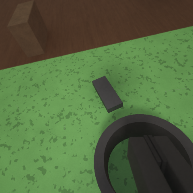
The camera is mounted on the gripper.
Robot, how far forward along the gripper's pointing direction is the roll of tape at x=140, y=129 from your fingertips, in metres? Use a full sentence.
Along where the gripper points, the separation between its tips and the roll of tape at x=140, y=129 is 0.06 metres.
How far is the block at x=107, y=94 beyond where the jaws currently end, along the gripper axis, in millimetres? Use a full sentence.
The along-axis distance from the fingertips to the block at x=107, y=94 works out to 126 millimetres.
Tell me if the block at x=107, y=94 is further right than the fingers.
no
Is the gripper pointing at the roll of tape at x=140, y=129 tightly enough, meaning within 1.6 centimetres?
no
